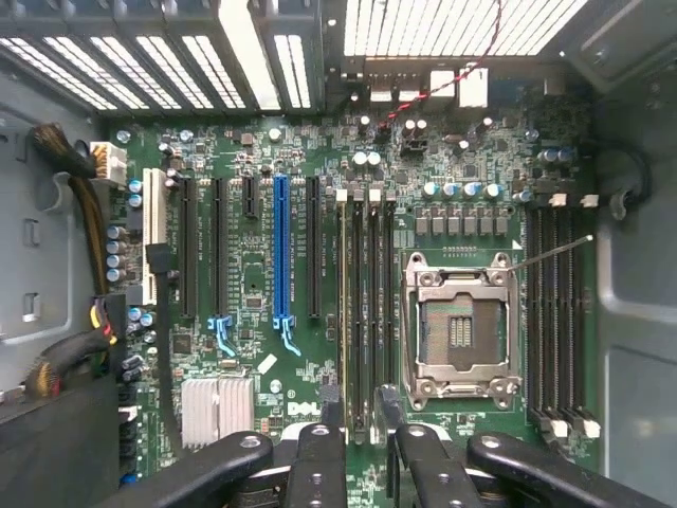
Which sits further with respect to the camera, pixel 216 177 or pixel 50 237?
pixel 216 177

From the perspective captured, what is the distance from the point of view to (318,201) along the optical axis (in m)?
0.270

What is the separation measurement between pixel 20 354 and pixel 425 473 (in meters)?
0.216

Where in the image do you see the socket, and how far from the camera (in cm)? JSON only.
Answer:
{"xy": [462, 328], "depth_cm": 27.3}

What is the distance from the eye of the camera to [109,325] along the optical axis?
236mm

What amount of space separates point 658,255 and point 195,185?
28.0cm

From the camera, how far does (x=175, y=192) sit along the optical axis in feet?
0.904

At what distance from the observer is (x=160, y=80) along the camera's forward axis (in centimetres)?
22.4

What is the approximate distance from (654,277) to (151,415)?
320 mm

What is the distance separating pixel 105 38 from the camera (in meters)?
0.181

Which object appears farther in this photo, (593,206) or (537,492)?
(593,206)

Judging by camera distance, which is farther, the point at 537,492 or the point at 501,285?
the point at 501,285

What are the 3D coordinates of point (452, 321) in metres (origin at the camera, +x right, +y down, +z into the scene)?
(0.075, 0.041, 0.273)

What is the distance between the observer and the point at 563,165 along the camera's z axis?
278mm

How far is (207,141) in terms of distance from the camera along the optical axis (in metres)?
0.276

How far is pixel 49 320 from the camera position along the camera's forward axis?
22.9 centimetres

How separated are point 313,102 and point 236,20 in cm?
8.8

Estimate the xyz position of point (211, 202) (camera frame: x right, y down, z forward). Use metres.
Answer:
(-0.083, -0.037, 0.274)

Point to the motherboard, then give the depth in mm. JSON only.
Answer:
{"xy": [254, 276], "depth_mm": 275}
